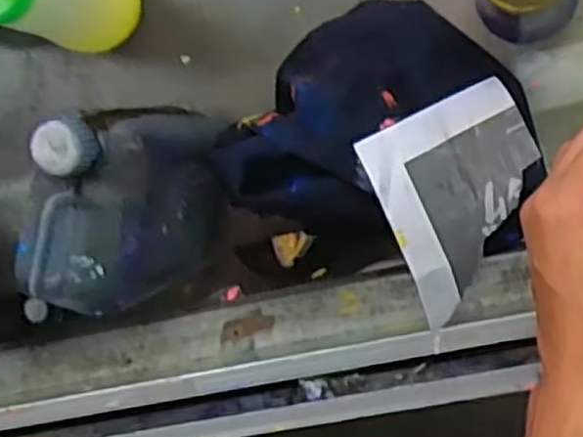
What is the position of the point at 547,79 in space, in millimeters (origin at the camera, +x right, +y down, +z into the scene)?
(166, -90, 476)

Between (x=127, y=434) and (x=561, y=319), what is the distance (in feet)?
1.224

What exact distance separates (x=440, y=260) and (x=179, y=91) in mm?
217

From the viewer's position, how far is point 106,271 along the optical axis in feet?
1.427

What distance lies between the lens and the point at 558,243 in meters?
0.322

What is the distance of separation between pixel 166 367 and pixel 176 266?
0.122 metres

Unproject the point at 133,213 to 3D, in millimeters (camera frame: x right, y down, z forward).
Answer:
(-81, -4, 428)

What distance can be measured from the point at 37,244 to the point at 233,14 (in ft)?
0.688

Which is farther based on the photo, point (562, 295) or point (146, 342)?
point (146, 342)

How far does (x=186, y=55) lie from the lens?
546 mm

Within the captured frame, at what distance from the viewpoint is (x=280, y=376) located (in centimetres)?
53.5

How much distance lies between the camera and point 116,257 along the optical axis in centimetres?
43.6

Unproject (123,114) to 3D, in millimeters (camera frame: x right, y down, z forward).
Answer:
(-92, -59, 448)

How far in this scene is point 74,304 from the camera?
1.465ft

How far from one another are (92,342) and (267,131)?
0.245 meters

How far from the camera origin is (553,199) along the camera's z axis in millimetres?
321

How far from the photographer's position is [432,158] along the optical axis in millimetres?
462

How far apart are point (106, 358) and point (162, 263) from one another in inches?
5.81

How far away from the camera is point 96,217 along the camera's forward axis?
0.423 metres
